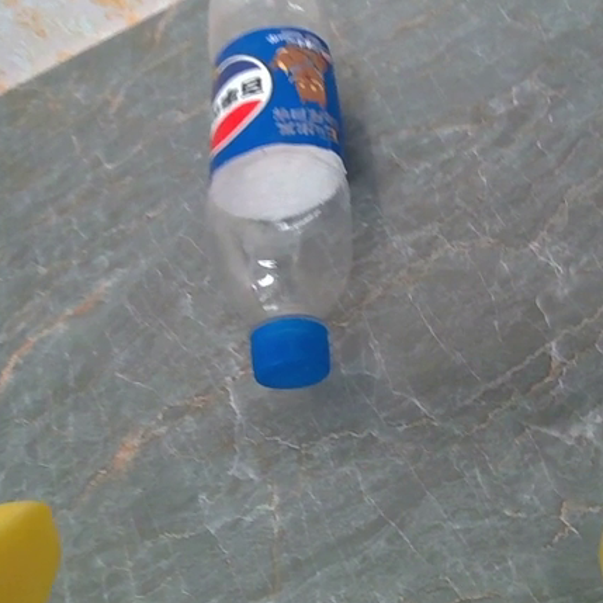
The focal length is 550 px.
Before approaching the label, how far must I move horizontally and vertically to be lined up (millimetres)?
left by 24 / up by 60
Is the blue cap left or right of the gripper, and by how much (millimetres)?
left by 15
The blue cap: still ahead of the fingertips after they advance 71 millimeters in the direction they face?
yes
what is distance of the label to the camera
Measure in millimetres.
241
